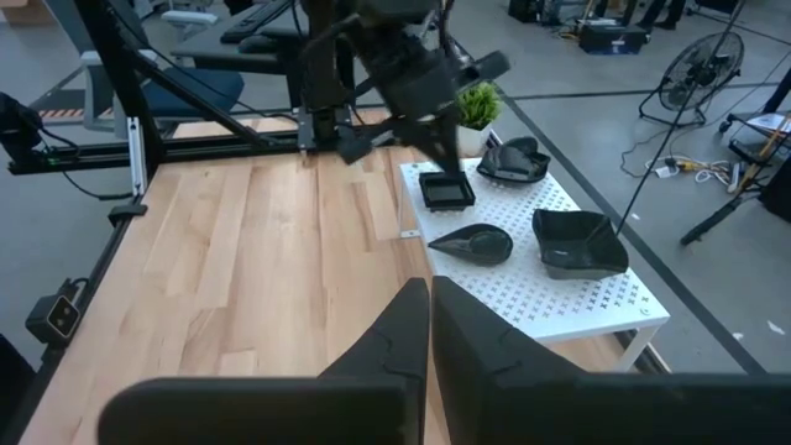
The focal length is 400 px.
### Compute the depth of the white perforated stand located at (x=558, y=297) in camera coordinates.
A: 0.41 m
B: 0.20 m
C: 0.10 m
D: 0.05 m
A

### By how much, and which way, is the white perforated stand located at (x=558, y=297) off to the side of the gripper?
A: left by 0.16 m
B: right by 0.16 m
B

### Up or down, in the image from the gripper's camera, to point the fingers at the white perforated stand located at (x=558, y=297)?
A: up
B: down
B

